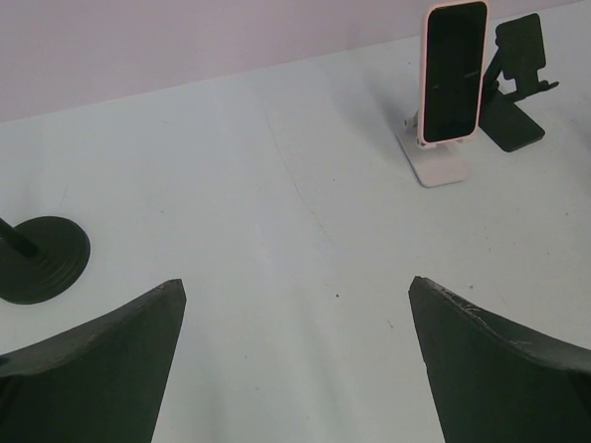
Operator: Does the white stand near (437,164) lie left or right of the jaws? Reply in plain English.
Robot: From what I can see, right.
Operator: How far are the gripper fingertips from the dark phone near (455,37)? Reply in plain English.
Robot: Approximately 39.8 cm.
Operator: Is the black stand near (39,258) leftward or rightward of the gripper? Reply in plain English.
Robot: Going by the photo, left.
